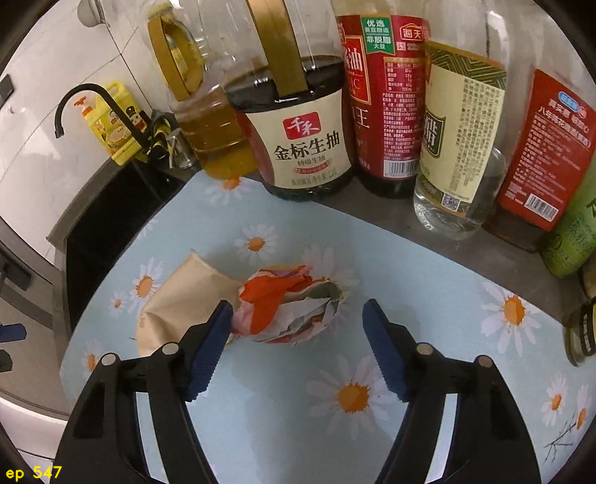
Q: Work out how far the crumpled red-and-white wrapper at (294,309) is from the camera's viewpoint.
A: 4.3 inches
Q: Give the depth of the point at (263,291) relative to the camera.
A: 4.2 inches
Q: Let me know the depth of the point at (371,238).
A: 6.8 inches
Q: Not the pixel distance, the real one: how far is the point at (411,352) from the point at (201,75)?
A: 10.4 inches
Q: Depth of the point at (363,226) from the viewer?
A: 7.1 inches
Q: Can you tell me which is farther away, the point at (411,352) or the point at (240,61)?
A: The point at (240,61)
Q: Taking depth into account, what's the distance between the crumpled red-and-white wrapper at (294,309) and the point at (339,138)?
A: 5.2 inches
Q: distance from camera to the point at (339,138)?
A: 6.5 inches
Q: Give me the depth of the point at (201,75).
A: 6.4 inches
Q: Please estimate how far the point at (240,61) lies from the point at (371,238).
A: 8.0 inches
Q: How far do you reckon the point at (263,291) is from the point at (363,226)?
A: 4.3 inches
